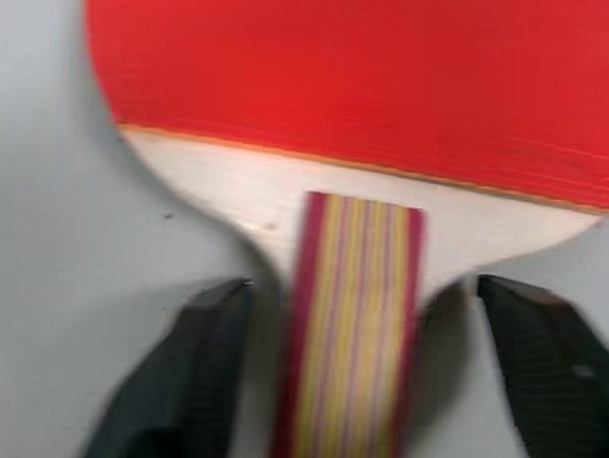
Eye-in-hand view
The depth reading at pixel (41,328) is 10.3cm.
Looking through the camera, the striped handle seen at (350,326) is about 9.0cm away.
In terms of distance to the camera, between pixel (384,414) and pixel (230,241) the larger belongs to pixel (230,241).
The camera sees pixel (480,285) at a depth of 10.1cm.
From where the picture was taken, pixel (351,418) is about 8.3cm away.
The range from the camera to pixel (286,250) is 9.8cm.
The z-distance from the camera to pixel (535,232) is 10.6cm.
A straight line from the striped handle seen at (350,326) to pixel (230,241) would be 4.1cm long.
